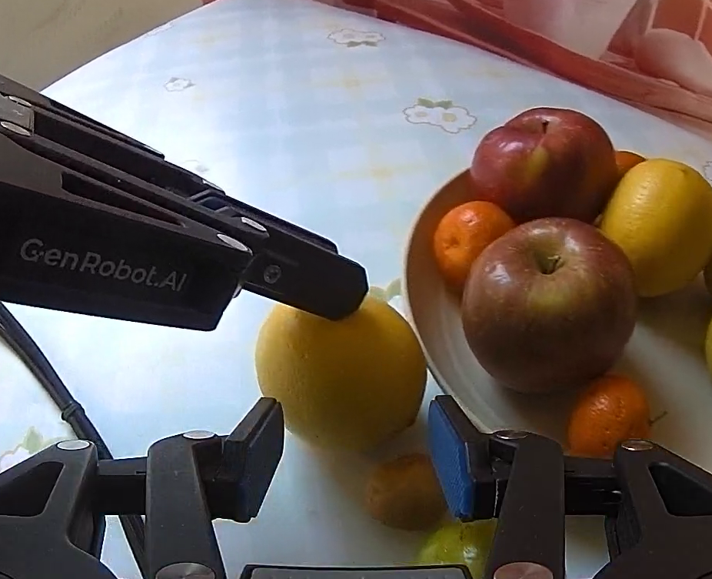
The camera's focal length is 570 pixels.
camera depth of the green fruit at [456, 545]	14.9 centimetres
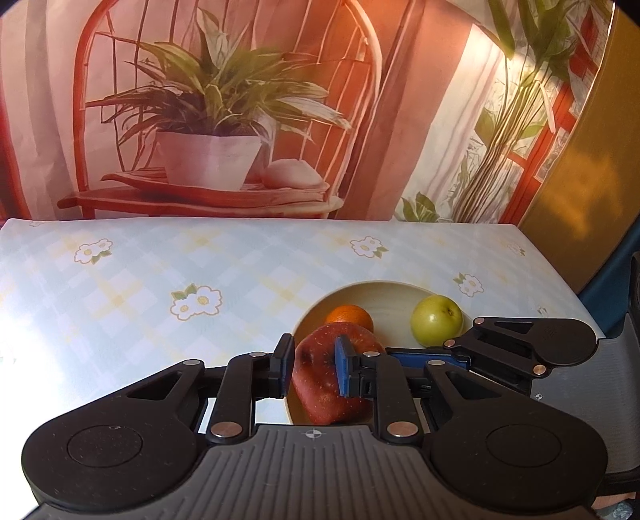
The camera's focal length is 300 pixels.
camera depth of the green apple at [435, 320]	23.1 centimetres
